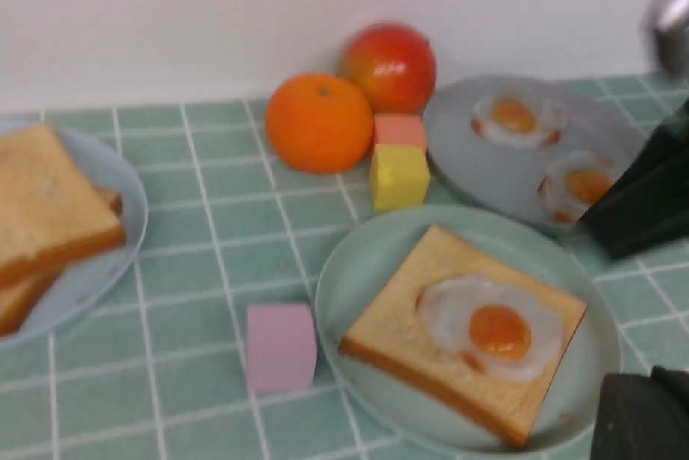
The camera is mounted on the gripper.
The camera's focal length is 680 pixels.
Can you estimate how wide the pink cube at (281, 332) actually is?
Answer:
Roughly 3.5 centimetres.
